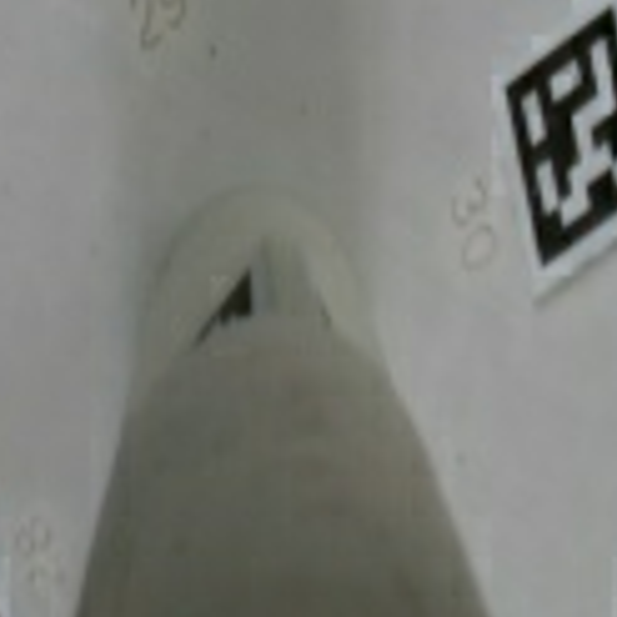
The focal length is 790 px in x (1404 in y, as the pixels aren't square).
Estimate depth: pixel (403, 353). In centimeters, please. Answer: 14.2
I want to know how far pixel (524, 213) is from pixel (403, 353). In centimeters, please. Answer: 2.5
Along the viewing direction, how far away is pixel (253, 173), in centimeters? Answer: 13.5
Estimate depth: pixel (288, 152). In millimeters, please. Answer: 136
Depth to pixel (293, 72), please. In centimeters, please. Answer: 13.4
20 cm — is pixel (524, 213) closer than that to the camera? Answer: Yep
